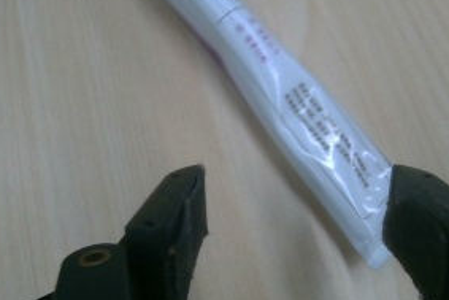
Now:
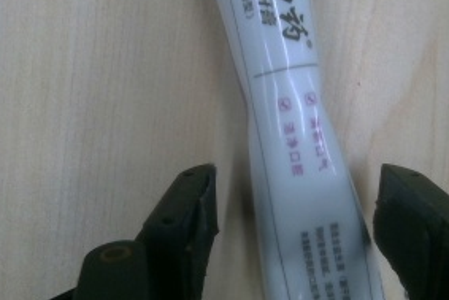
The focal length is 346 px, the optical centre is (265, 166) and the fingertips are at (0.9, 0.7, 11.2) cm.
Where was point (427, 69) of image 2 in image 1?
[314, 11]
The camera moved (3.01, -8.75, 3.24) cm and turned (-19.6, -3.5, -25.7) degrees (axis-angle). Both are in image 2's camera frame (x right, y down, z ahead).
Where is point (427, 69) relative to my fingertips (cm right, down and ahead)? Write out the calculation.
Same point in image 1: (314, 11)
Lens distortion: small
With the camera's turn undone = (314, 11) rotated by (19.6, 3.5, 25.7) degrees = (460, -108)
Shift in y = -108 − 69 = -177 px
Pixels from centre = -108 − 166 = -274 px
Depth = (focal length × move down − pixels from centre × move ahead) / shift = (346 × (-8.75) − (-274) × 3.24) / (-177) = (-3027.5 − (-887.76)) / (-177) = -2139.74 / (-177) = 12.1 cm
Right of the camera = (x − centre x) × depth / focal length = (427 − 265) × 12.1 / 346 = 5.7 cm
Down from the camera = (y − centre y) × depth / focal length = (69 − 166) × 12.1 / 346 = -3.4 cm
From the fingertips = (right, down, depth) − fingertips = (5.7, -3.4, 12.1) − (0.9, 0.7, 11.2) = (4.8, -4.1, 0.9) cm
If I closed now, would that point be between the fingertips? no
